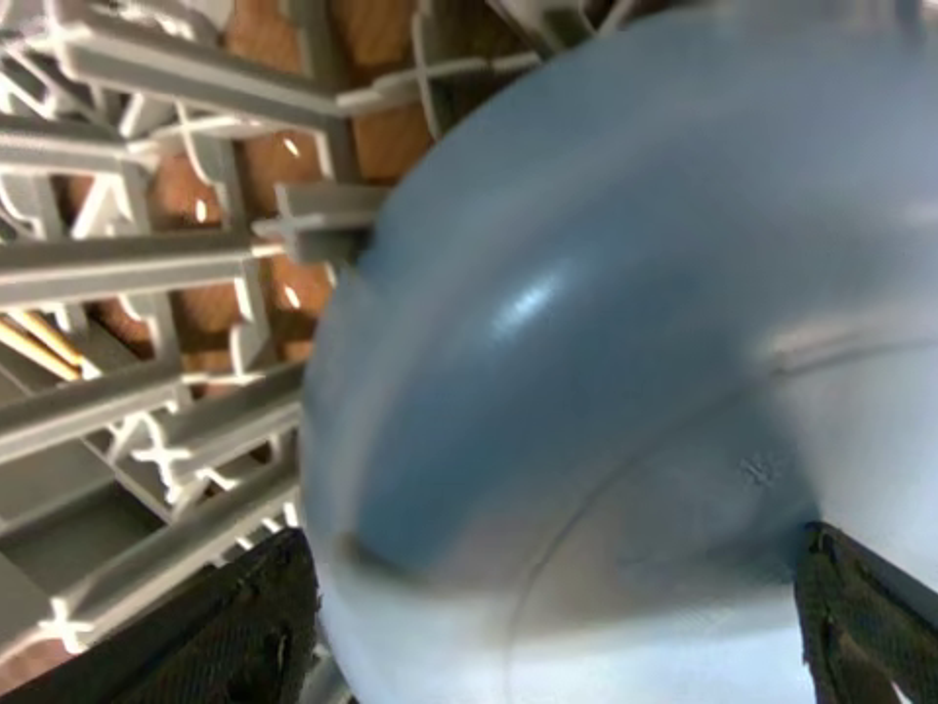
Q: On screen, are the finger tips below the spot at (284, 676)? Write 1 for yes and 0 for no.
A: 0
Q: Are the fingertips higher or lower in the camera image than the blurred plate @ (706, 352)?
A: lower
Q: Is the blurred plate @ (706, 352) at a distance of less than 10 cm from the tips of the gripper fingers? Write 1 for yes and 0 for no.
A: 1
